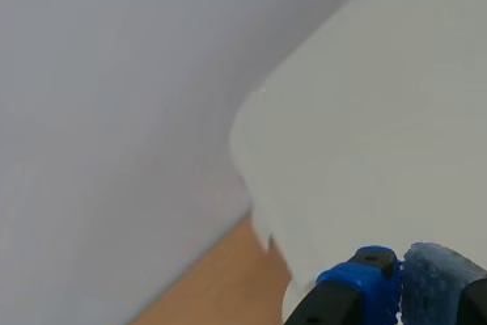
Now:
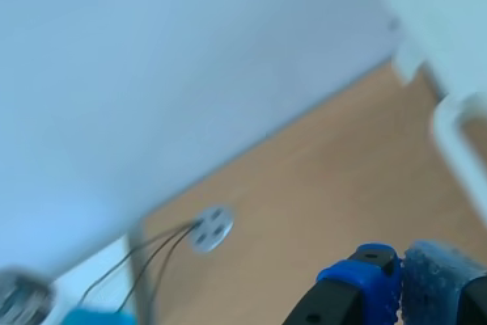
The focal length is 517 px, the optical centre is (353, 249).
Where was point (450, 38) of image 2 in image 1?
[291, 208]
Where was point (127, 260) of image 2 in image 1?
out of view
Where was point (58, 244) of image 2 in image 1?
out of view
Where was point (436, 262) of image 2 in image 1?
on the gripper
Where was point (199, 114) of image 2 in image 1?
[110, 264]
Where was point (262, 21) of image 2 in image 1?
[149, 167]
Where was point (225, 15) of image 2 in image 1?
[108, 171]
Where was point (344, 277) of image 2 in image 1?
on the gripper
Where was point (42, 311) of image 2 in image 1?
out of view
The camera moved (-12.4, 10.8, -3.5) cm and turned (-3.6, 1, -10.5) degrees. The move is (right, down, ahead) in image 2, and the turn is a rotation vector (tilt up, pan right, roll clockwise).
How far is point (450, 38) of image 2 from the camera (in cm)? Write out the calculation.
In image 1: (291, 208)
Lens distortion: small
Corrected for the turn = (291, 208) rotated by (3.6, -1, 10.5) degrees = (293, 164)
Shift in x = 293 - 450 = -157 px
Pixels from centre = 293 - 353 = -60 px
Depth = (focal length * move right - pixels from centre * move ahead) / shift = (517 * (-12.4) - (-60) * (-3.5)) / (-157) = (-6410.8 - 210) / (-157) = -6620.8 / (-157) = 42.2 cm
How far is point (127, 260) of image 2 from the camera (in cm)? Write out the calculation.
In image 1: out of view, so can't triangulate
Estimated depth ~ 78.1 cm
